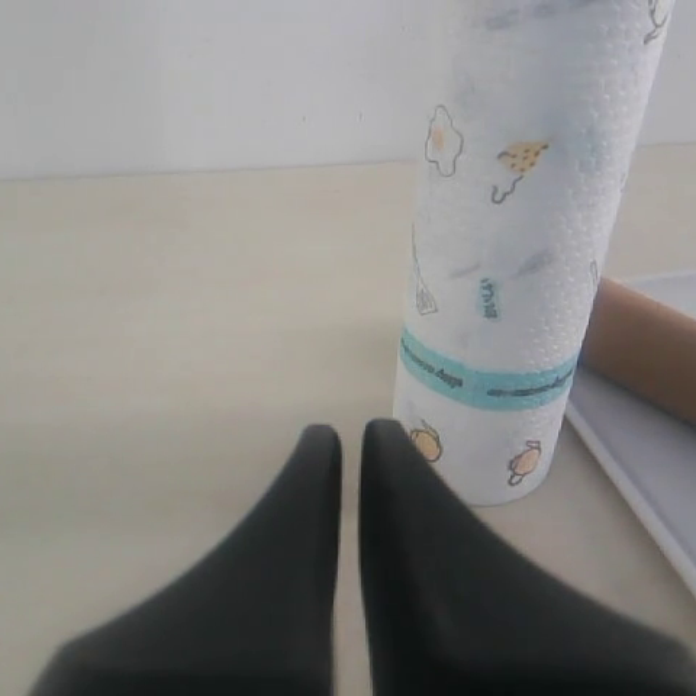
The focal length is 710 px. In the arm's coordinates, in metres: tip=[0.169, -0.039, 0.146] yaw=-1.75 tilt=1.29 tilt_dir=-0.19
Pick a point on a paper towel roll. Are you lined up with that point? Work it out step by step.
Paper towel roll: pixel (528, 263)
Where the gripper would land if lowered vertically: below the image
Error right in the image ≈ 0.066 m
Error up in the image ≈ 0.150 m
Image right, in the arm's axes = (cos(yaw), sin(yaw)) = (cos(-1.75), sin(-1.75)) = (-0.178, -0.984)
Image up, in the arm's axes = (-sin(yaw), cos(yaw)) = (0.984, -0.178)
Move = error right * image right + error up * image up = 0.066 * (-0.178, -0.984) + 0.150 * (0.984, -0.178) = (0.136, -0.092) m
New position = tip + move = (0.169, -0.039) + (0.136, -0.092) = (0.305, -0.131) m
Length of the move = sqrt(0.136^2 + (-0.092)^2) = 0.164 m
Lined up (within 0.02 m)? 0.164 >= 0.02, so no
